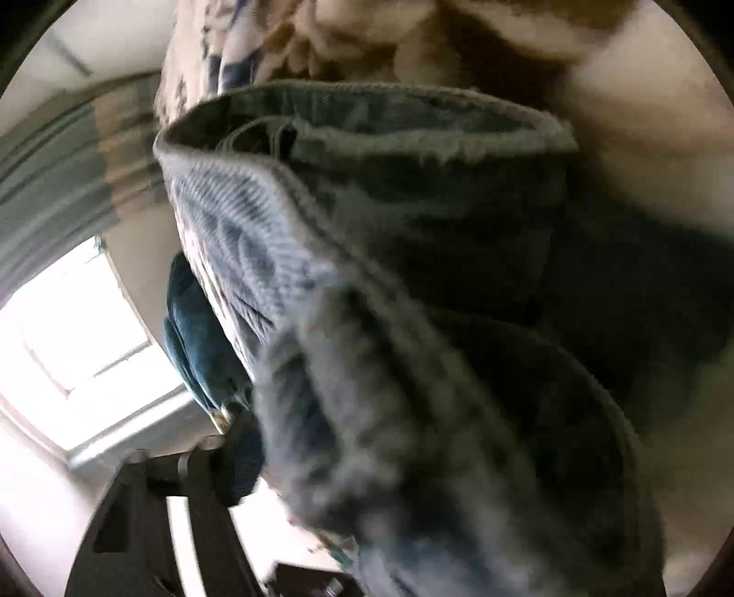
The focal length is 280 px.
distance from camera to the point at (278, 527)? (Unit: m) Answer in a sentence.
The camera sees the point at (278, 527) at a depth of 1.86 m.
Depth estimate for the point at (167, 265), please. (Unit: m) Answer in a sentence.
The z-distance from the camera to the point at (167, 265) is 1.41 m.
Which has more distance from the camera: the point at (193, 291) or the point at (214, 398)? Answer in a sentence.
From the camera's viewpoint, the farther of the point at (214, 398) and the point at (193, 291) is the point at (193, 291).
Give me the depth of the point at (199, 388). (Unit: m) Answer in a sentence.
In camera coordinates, the point at (199, 388) has a depth of 0.97 m.
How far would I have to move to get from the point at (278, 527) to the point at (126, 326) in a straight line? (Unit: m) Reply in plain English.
Straight-line distance, the point at (278, 527) to the point at (126, 326): 2.09 m.
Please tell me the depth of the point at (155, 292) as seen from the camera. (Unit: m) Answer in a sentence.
The range from the camera to the point at (155, 292) is 1.44 m.
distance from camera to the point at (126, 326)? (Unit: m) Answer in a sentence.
The point at (126, 326) is at a depth of 1.59 m.
